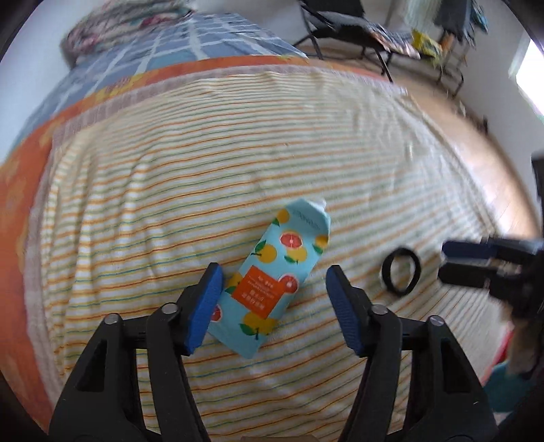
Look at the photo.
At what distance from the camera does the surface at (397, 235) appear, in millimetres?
The surface at (397, 235) sits about 150 mm away.
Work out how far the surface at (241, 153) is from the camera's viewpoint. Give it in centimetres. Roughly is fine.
About 17 cm.
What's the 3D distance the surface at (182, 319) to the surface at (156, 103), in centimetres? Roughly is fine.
It's about 23 cm.
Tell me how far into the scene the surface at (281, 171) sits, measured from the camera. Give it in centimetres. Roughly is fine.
I'd say 16 cm.
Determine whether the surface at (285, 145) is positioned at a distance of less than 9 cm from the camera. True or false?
False
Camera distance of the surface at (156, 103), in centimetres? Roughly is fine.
19 cm.
